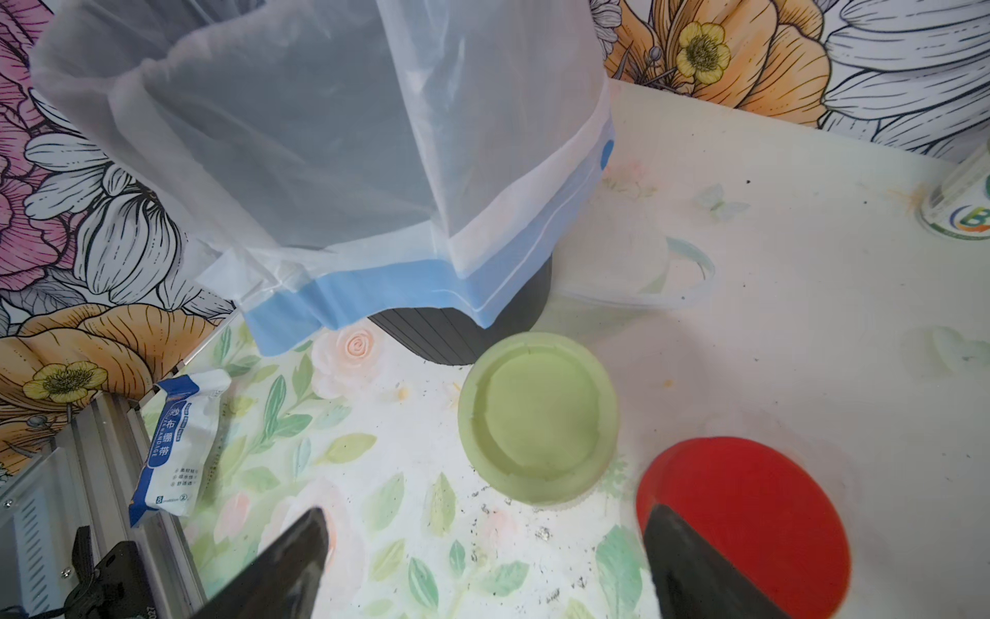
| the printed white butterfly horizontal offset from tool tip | Right by 23 centimetres. |
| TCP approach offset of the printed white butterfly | 29 centimetres. |
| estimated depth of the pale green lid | 17 centimetres. |
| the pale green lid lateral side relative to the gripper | Right. |
